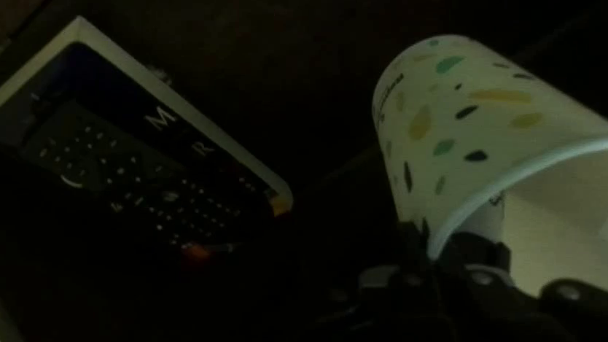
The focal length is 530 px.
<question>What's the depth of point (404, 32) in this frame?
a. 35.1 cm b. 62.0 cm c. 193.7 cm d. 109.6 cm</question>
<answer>a</answer>
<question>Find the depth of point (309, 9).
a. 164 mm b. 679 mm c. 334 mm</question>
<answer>c</answer>
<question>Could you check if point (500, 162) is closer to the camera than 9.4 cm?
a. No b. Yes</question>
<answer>a</answer>
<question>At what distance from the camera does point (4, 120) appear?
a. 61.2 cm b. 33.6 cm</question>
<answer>b</answer>
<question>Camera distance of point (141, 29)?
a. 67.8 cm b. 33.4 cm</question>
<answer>b</answer>
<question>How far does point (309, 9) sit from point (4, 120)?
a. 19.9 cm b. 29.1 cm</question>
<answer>a</answer>
